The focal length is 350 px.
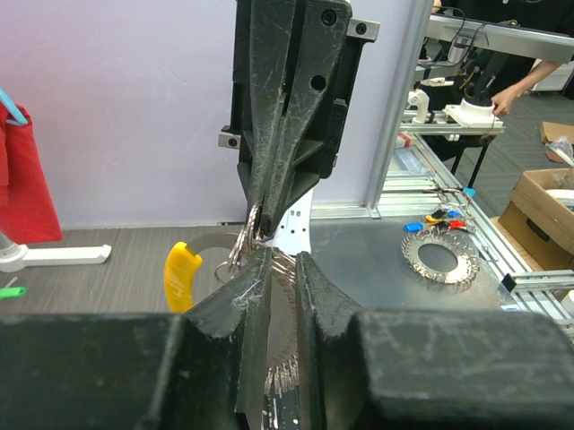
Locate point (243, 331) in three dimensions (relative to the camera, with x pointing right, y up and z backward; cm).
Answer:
(-0.9, -2.3, -6.9)

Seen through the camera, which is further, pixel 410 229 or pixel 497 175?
pixel 497 175

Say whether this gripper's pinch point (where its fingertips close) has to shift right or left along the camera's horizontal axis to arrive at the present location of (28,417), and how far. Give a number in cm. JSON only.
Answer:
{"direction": "left", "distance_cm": 2.0}

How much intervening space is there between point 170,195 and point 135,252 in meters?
0.156

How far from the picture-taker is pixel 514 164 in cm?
271.4

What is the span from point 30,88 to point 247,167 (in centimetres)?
64.1

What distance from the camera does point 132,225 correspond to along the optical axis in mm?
816

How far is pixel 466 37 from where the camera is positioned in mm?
819

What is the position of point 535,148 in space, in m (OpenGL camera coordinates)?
(2.110, 0.581, -2.953)

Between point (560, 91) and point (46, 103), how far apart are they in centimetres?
493.9

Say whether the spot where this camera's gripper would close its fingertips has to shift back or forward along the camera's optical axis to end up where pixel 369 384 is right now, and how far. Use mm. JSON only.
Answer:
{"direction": "back", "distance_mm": 116}

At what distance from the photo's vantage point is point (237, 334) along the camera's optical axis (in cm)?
6.1

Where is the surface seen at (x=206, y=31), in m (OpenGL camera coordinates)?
(-0.142, 0.326, -0.615)

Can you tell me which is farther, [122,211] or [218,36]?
[122,211]

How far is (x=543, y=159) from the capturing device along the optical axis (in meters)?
2.820

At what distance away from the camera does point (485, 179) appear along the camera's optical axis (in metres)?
2.514

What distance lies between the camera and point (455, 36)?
0.820 meters

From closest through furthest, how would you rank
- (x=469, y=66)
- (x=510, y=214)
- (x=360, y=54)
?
(x=360, y=54)
(x=510, y=214)
(x=469, y=66)

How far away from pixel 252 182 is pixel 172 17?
0.570m

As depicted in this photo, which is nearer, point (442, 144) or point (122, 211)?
point (122, 211)

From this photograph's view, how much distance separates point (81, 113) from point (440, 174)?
93.0cm

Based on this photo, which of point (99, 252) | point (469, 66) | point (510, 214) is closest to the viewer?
point (99, 252)

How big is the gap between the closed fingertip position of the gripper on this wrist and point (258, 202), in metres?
0.027

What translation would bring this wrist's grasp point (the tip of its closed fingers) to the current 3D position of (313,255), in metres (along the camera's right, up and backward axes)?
(0.058, -0.067, -0.606)

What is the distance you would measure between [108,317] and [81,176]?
0.843 meters

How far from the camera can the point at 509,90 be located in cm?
126.8

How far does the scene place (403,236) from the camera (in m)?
0.817
